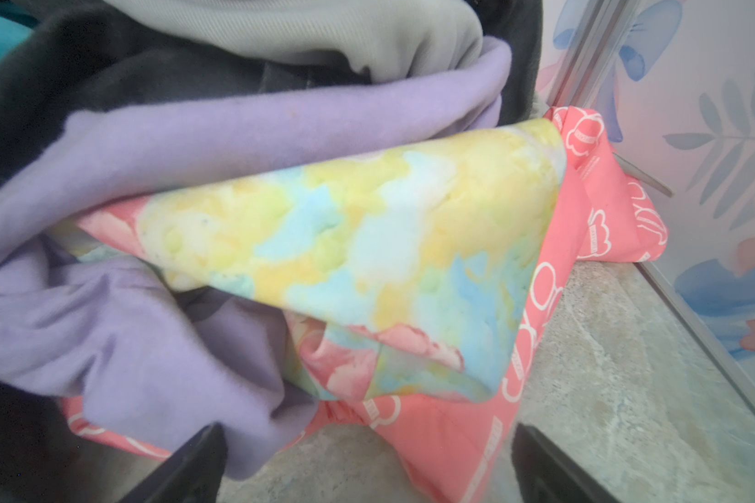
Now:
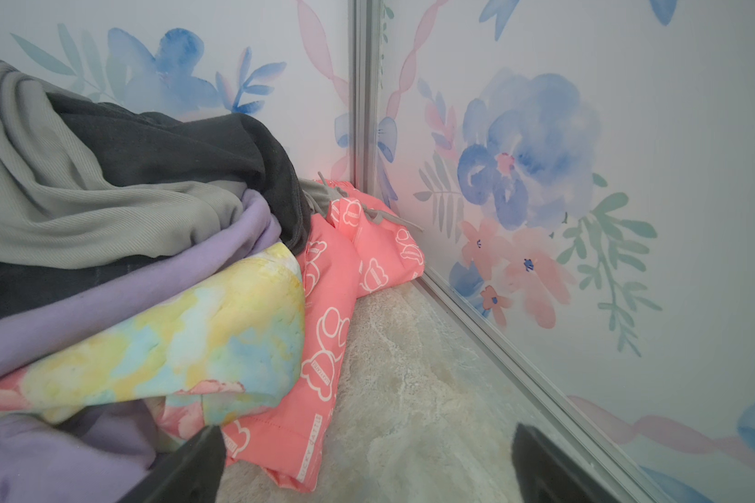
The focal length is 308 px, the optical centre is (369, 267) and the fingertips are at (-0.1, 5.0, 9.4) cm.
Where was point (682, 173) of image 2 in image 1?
out of view
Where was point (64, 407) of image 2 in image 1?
[185, 275]
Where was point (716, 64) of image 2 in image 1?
out of view
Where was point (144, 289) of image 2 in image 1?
[327, 124]
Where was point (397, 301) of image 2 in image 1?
[609, 285]
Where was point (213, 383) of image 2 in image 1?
[419, 337]
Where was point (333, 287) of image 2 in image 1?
[553, 233]
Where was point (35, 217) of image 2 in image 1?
out of view
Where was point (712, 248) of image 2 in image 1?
out of view
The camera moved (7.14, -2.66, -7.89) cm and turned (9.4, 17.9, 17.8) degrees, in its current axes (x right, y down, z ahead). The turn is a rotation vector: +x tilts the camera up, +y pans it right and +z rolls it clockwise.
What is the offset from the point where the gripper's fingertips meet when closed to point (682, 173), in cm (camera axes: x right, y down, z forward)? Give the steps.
Same point in image 1: out of view, so can't triangulate
Depth by eye ≈ 19.6 cm
Right of the camera ≈ 20.0 cm
Down from the camera ≈ -5.6 cm
Offset = (right, down, depth) - fingertips = (20.0, -5.6, 19.6) - (-0.1, 5.0, 9.4) = (20.1, -10.6, 10.2) cm
If I closed now, would that point be between the fingertips? no
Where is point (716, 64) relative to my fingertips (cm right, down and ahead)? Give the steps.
Same point in image 1: out of view, so can't triangulate
Depth by eye ≈ 17.2 cm
Right of the camera ≈ 19.4 cm
Down from the camera ≈ -10.6 cm
Offset = (right, down, depth) - fingertips = (19.4, -10.6, 17.2) - (-0.1, 5.0, 9.4) = (19.5, -15.6, 7.8) cm
If I closed now, would that point be between the fingertips? no
